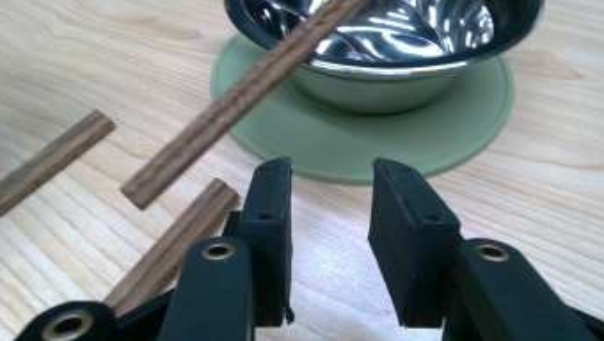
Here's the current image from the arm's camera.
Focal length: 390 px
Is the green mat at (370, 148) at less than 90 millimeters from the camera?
Nope.
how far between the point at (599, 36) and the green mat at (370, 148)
170 millimeters.
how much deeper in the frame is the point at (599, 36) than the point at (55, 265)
79 millimeters.
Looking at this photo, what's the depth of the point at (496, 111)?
186 millimeters.
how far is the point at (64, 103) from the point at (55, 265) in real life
104 millimeters.
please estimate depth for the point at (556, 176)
164 millimeters.
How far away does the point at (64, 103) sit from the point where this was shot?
214 millimeters.
